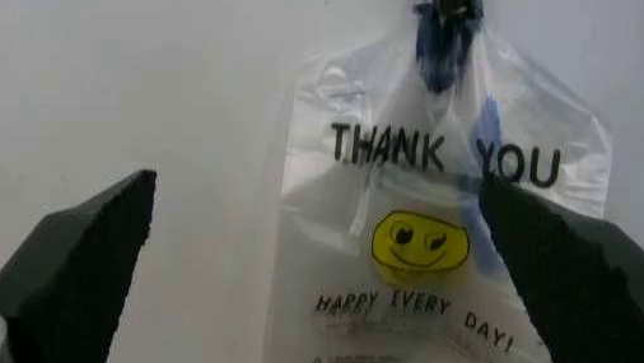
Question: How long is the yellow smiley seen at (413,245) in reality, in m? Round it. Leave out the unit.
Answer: 0.10

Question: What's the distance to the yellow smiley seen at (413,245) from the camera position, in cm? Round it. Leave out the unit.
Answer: 42

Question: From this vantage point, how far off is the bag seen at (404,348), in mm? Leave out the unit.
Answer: 452

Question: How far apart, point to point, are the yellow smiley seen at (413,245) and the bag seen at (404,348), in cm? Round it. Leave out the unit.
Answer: 9

